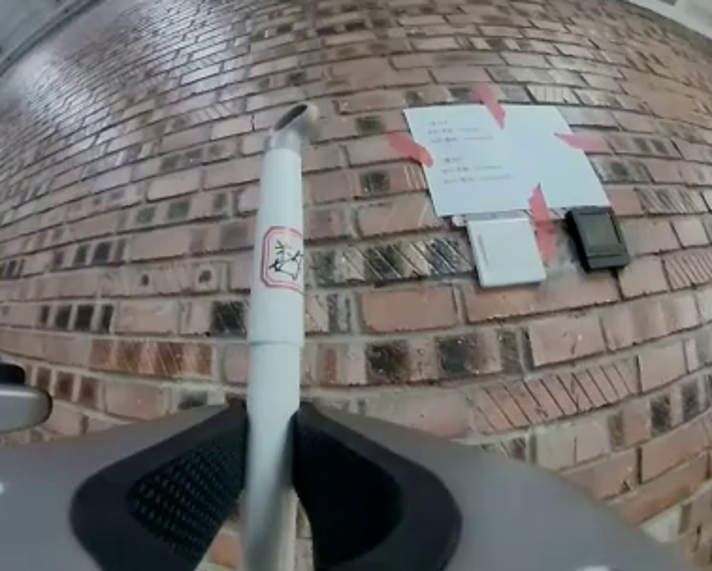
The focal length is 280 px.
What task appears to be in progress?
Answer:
Gripping a long white pole
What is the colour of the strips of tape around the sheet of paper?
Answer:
The strips of tape are red.
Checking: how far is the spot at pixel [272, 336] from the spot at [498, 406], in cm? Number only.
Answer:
30.6
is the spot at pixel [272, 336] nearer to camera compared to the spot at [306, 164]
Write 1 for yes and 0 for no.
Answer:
1
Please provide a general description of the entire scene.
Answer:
A gripper with dark fingers holds a long white pole that bears a red-bordered label with handwritten characters. Behind it is a surface with a brick pattern, to which a sheet of white paper is taped. Below the paper are a white rectangular object and a black rectangular object.
